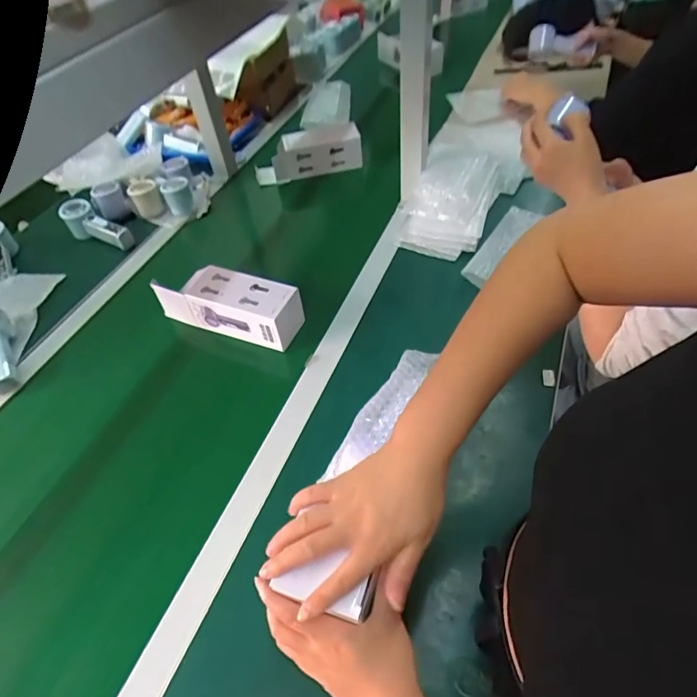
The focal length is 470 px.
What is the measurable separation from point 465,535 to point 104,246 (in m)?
0.904

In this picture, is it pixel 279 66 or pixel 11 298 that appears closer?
pixel 11 298

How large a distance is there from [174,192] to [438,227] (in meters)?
0.539

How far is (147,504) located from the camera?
693mm

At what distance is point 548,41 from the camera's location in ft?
4.593

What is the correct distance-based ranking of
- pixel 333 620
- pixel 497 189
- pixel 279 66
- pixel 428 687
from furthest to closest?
pixel 279 66 > pixel 497 189 > pixel 428 687 > pixel 333 620

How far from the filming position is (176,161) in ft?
3.384

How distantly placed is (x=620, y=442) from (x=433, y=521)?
153mm

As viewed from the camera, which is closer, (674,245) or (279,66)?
(674,245)

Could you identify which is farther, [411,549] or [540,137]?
[540,137]

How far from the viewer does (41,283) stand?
860 mm

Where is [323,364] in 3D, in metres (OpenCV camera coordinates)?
(-0.038, 0.024, 0.696)

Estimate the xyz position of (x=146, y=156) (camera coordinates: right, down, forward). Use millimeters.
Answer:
(-455, -433, 1049)

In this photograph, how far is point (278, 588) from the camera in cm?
34.5

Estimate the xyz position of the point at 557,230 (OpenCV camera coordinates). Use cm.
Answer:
(15.0, -8.5, 33.5)

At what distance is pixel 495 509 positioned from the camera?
0.541m

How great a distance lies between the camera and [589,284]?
1.104 ft

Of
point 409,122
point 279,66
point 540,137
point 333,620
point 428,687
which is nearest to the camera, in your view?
point 333,620

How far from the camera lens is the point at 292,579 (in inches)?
13.63

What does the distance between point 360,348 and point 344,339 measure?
0.107 feet

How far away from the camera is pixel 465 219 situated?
804mm

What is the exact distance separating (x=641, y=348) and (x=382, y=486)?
1.203ft

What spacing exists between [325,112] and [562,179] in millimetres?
756
